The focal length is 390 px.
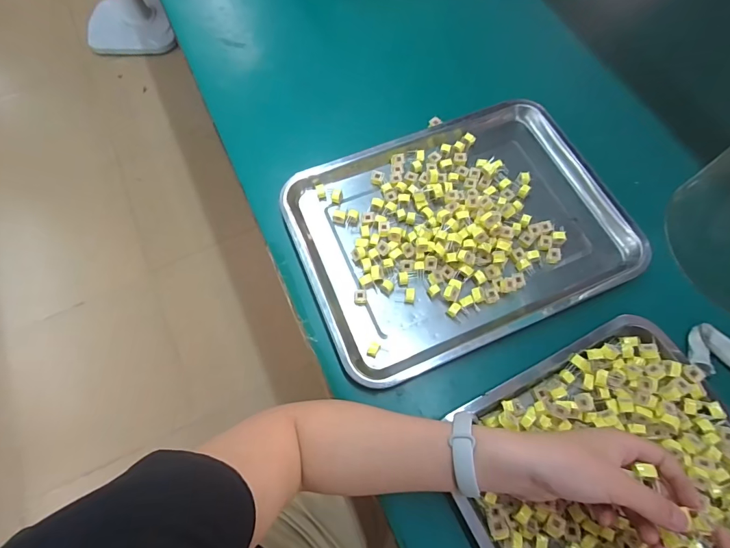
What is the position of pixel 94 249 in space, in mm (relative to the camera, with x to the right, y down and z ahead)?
(-868, -78, 1256)

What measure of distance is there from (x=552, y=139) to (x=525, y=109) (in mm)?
57

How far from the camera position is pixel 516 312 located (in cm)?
46.1

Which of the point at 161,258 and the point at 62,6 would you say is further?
the point at 62,6

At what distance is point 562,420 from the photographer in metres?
0.386

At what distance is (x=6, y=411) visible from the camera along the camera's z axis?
3.718ft

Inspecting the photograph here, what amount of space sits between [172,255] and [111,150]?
1.702 ft

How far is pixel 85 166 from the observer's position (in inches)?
55.39

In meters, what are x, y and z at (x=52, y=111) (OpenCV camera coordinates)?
(-1.190, -0.617, 1.488)

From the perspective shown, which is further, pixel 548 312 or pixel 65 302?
pixel 65 302

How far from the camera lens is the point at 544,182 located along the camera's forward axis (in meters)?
0.532

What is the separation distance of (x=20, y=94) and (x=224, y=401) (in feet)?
4.770

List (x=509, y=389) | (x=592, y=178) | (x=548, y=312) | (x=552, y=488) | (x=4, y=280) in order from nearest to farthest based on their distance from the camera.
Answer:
(x=552, y=488) → (x=509, y=389) → (x=548, y=312) → (x=592, y=178) → (x=4, y=280)

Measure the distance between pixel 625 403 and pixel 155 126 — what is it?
5.335 ft

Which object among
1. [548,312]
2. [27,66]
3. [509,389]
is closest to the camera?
[509,389]

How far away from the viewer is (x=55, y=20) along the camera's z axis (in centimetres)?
162.1

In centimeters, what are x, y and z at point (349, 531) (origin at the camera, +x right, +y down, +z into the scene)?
(-2.0, 33.6, 51.0)

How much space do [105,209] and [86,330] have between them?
0.416 meters

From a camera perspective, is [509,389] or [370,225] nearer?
[509,389]

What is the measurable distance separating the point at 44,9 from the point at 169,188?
107.7 centimetres

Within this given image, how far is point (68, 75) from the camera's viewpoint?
1.524m

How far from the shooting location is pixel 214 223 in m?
1.337

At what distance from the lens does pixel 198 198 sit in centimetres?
136.3
